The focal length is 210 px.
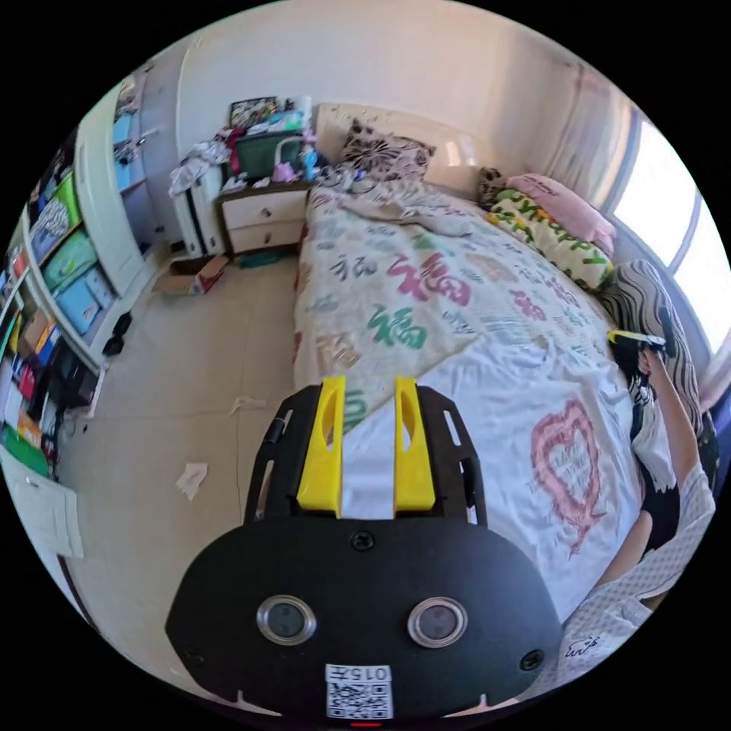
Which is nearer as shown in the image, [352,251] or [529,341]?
[529,341]

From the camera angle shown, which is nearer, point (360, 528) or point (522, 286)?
point (360, 528)

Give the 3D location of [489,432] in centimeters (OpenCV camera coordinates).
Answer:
(17.3, 8.6, 27.0)

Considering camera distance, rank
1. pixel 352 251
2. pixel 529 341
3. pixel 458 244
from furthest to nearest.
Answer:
pixel 458 244 > pixel 352 251 > pixel 529 341

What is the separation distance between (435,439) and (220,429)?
0.801 m

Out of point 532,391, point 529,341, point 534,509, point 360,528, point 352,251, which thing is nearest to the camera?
point 360,528

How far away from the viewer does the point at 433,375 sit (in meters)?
0.310

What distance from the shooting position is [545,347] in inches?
15.30

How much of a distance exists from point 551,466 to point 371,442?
29.7 centimetres

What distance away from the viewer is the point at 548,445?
10.34 inches

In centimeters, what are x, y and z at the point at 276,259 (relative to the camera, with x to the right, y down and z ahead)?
(-56.7, -69.1, 113.2)

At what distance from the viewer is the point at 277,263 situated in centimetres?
114.8

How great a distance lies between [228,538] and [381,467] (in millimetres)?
208

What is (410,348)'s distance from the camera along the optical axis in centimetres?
34.2

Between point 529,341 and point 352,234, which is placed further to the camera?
point 352,234

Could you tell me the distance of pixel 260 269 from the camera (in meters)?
1.105

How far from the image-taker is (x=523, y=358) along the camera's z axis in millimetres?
356

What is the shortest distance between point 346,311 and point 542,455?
41.6 cm

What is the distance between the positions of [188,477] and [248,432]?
0.951ft

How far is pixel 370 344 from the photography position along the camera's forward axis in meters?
0.340

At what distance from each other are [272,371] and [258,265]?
2.599 feet

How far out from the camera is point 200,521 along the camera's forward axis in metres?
0.463

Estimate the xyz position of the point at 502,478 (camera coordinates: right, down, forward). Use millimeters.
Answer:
(183, 145, 237)
